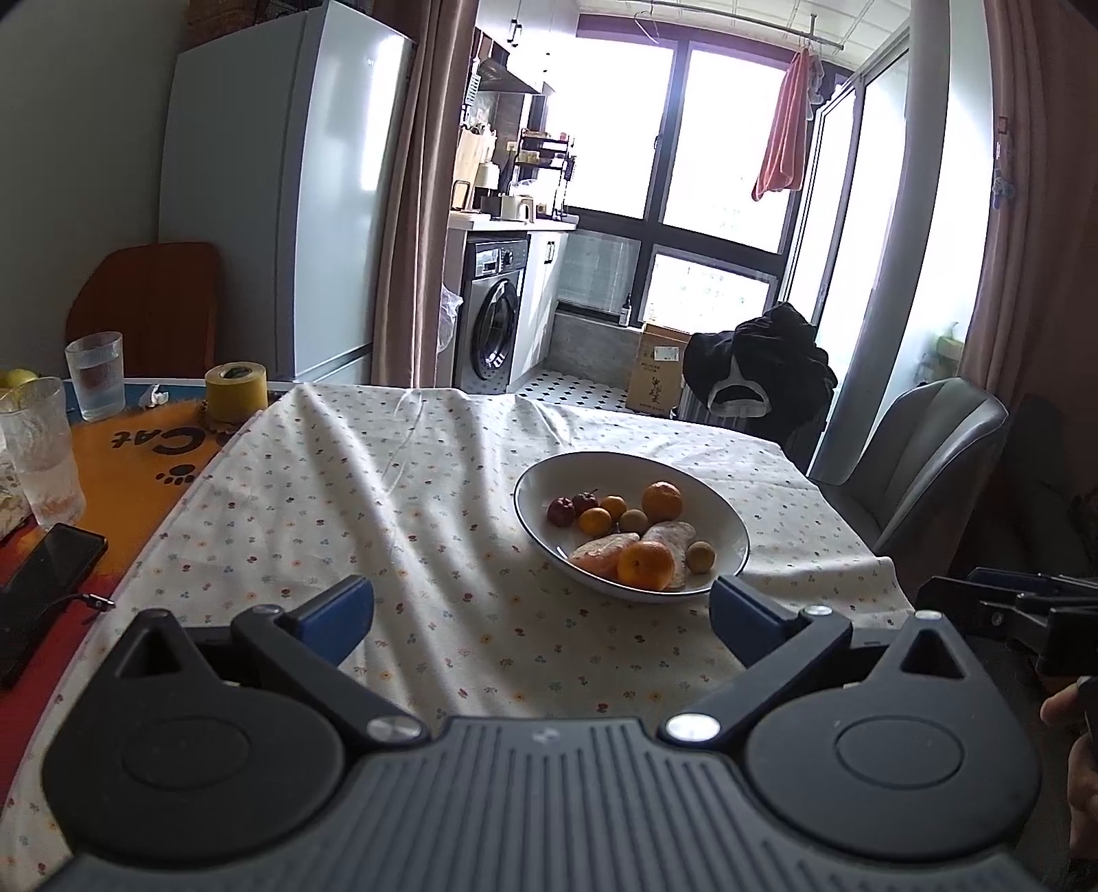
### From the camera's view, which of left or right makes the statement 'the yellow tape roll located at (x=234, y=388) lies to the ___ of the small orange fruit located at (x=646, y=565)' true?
left

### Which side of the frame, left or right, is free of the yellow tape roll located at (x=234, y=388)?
right

